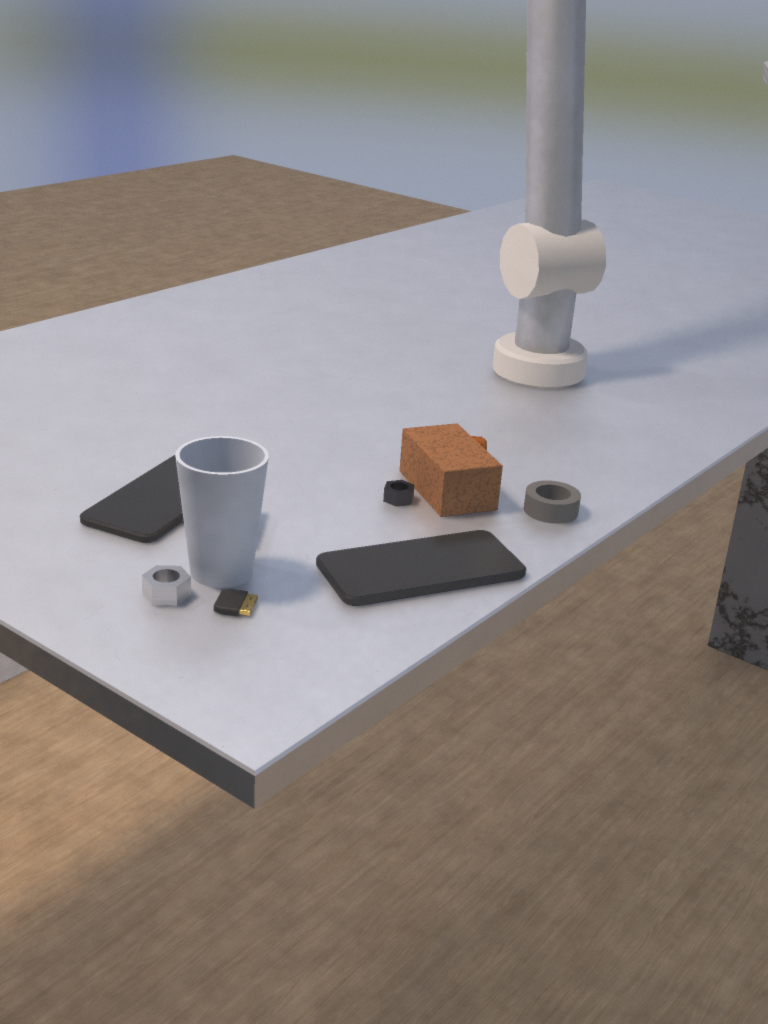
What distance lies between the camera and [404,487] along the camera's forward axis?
113.6cm

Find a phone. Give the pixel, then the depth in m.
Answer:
(140, 506), 1.072 m

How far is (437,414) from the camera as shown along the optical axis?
1324 millimetres

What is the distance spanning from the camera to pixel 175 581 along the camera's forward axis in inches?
37.24

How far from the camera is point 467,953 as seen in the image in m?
1.89

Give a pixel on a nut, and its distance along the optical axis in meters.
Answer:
(166, 585), 0.940 meters

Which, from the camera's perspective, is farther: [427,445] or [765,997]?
[765,997]

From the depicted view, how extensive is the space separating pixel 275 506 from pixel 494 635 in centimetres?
24.4

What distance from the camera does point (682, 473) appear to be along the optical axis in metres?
1.23

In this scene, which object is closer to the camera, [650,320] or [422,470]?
[422,470]

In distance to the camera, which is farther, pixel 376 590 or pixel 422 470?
pixel 422 470

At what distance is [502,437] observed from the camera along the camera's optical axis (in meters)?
1.28

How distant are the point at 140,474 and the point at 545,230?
1.725ft

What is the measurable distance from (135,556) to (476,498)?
30.5cm

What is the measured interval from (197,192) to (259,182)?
0.42 meters

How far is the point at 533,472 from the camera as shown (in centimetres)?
120.6

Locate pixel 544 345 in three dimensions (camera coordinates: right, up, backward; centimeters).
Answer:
(18.1, 18.8, -140.8)

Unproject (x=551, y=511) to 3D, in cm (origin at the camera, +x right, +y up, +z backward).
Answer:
(14.8, 0.0, -110.6)

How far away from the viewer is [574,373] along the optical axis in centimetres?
141.4
